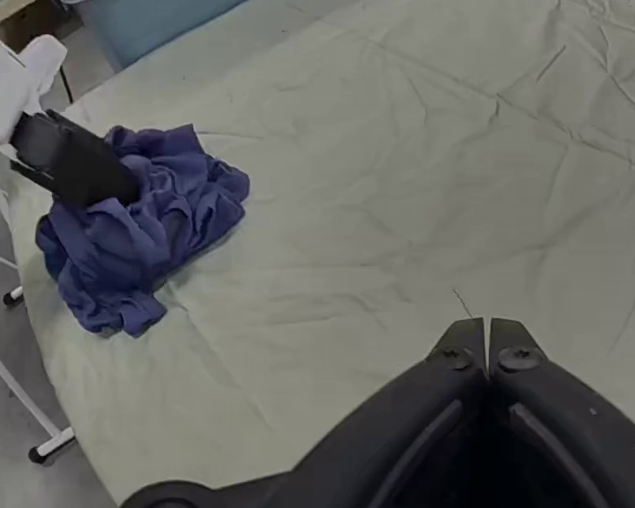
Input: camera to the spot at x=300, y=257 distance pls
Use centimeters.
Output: 36.3cm.
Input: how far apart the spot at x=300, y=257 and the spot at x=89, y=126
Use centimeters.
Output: 39.1cm.
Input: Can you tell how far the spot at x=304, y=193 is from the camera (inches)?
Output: 15.7in.
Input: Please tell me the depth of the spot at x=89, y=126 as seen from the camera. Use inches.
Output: 22.5in.
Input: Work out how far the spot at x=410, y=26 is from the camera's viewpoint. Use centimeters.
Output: 52.3cm.
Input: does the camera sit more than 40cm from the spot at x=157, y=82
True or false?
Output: True.
